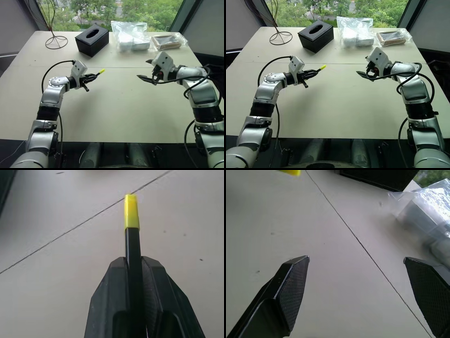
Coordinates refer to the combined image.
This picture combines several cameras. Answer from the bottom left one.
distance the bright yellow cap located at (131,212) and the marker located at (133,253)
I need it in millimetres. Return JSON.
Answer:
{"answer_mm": 30}
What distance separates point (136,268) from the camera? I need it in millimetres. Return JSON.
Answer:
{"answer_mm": 85}
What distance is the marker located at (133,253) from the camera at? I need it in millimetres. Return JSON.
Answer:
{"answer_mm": 91}
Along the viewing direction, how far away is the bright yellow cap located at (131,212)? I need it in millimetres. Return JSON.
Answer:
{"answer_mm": 105}
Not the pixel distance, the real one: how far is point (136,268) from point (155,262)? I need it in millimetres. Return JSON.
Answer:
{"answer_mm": 11}
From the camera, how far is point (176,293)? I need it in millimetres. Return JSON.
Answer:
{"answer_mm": 64}
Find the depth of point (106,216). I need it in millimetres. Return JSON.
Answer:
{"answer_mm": 212}
